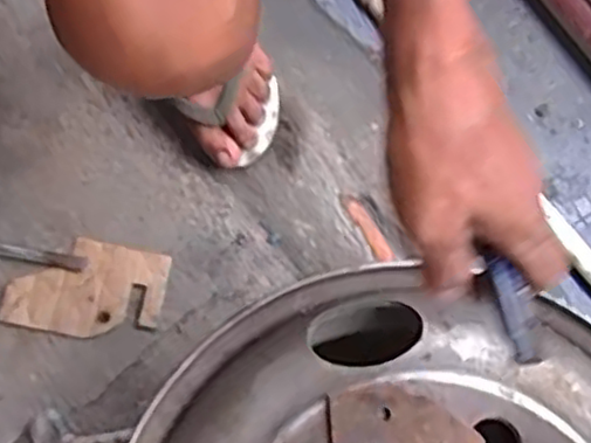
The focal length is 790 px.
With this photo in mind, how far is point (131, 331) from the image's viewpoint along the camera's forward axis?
0.754 metres

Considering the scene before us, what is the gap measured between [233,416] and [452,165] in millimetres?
278

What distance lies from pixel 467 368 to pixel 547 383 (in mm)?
55

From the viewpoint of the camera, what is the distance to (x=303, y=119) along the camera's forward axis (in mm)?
792

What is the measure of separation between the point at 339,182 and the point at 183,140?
0.168 metres

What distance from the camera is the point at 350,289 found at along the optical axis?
583 mm

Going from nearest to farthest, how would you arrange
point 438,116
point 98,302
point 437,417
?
1. point 438,116
2. point 437,417
3. point 98,302

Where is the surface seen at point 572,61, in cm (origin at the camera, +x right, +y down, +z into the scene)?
(29.5, -17.2, 84.2)

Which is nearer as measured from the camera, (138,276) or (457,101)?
(457,101)

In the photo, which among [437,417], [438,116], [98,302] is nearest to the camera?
[438,116]

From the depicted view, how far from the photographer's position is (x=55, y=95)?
0.814m

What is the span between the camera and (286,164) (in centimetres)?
78.6

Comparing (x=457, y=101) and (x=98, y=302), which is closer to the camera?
(x=457, y=101)

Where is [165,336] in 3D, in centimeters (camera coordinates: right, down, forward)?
(-12.4, 10.8, 75.6)

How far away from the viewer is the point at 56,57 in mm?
832

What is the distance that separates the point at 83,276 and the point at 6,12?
12.34 inches

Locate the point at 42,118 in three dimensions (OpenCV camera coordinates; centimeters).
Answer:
(-26.2, -10.7, 80.3)

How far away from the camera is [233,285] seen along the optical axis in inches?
30.22

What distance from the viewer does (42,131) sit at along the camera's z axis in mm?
801

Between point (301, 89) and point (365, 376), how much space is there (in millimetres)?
361

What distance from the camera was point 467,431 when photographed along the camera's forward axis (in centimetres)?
52.4

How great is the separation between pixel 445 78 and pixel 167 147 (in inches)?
19.95

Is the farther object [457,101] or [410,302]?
[410,302]
